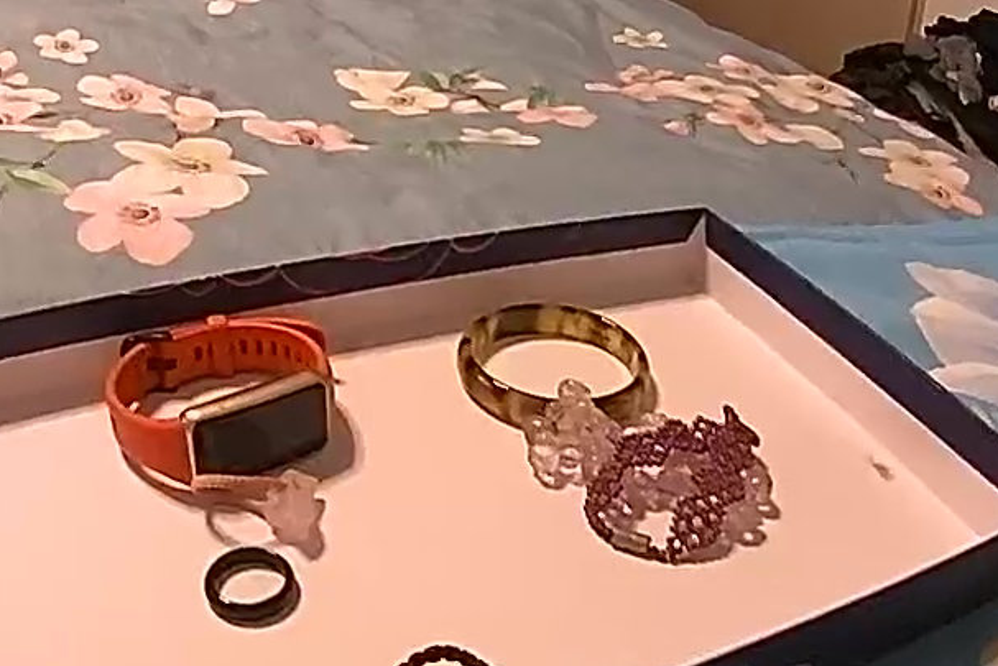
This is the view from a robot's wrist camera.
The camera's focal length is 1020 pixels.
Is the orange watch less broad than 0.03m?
nope
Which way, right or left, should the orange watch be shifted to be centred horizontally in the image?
right
